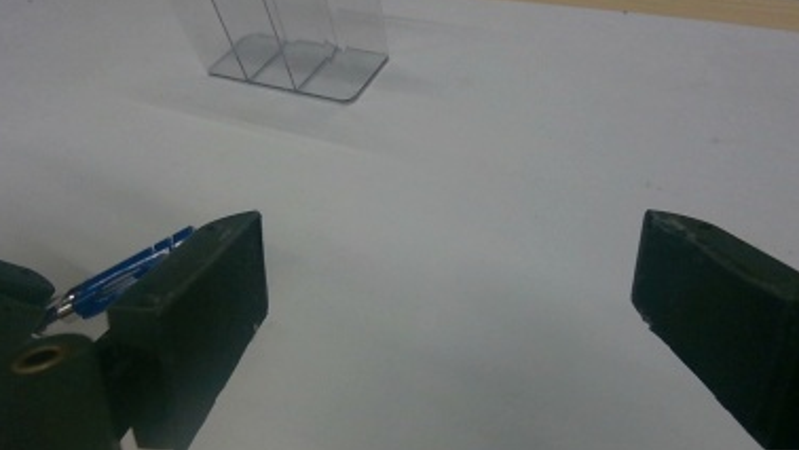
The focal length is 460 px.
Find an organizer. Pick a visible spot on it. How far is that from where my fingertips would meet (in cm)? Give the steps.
Where the fingertips would meet: at (443, 233), depth ≈ 11.2 cm
Organizer: at (277, 11), depth ≈ 26.0 cm
Ahead = object depth - fingertip depth = 26.0 - 11.2 = 14.8 cm
Right of the fingertips ≈ -8.2 cm
Down from the fingertips ≈ -11.7 cm
Total distance = √(ahead² + right² + down²) = √(14.8² + (-8.2)² + (-11.7)²) = 20.6 cm
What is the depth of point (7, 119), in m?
0.328
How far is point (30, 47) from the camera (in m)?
0.395
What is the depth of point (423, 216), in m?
0.232
